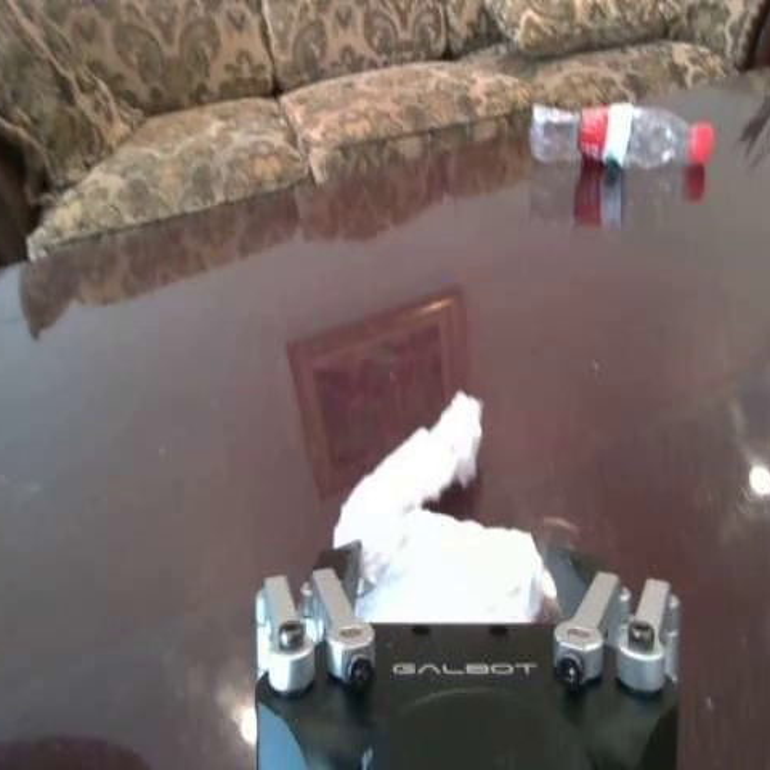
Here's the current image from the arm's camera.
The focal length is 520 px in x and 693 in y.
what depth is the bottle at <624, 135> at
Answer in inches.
The bottle at <624, 135> sits about 23.4in away.
